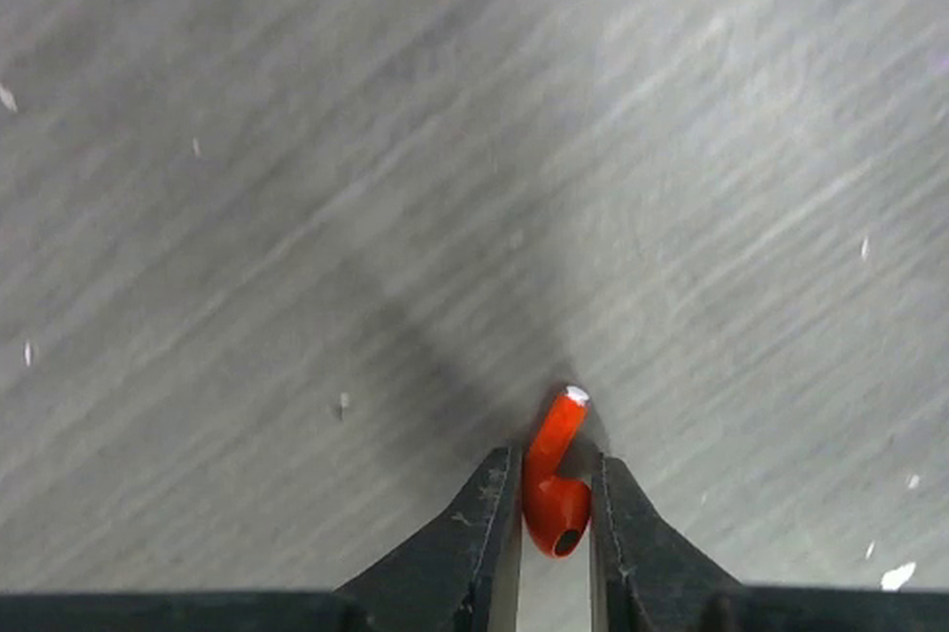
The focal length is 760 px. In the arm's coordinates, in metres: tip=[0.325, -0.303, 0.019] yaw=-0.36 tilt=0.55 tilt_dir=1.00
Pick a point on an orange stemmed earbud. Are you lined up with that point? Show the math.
Orange stemmed earbud: at (553, 501)
Where the gripper would land: (549, 465)
Error right in the picture ≈ 0.000 m
Error up in the picture ≈ -0.004 m
Picture right, in the arm's axes = (cos(yaw), sin(yaw)) = (cos(-0.36), sin(-0.36)) = (0.936, -0.352)
Picture up, in the arm's axes = (-sin(yaw), cos(yaw)) = (0.352, 0.936)
Move = error right * picture right + error up * picture up = 0.000 * (0.936, -0.352) + (-0.004) * (0.352, 0.936) = (-0.001, -0.004) m
Goal = tip + move = (0.325, -0.303) + (-0.001, -0.004) = (0.324, -0.307) m
Length of the move = sqrt((-0.001)^2 + (-0.004)^2) = 0.004 m
Lined up (within 0.02 m)? 0.004 < 0.02, so yes
